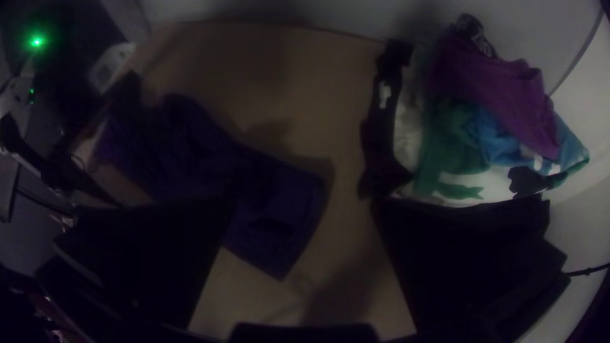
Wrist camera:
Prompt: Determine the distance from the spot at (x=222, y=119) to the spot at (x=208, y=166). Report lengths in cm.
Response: 11.3

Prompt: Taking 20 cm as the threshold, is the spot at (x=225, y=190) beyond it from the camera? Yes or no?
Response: Yes.

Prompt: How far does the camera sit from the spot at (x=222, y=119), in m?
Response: 0.415

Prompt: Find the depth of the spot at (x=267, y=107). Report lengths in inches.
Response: 16.3

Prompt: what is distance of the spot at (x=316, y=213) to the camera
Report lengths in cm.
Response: 29.9

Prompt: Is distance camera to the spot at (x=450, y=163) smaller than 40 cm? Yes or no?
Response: Yes.

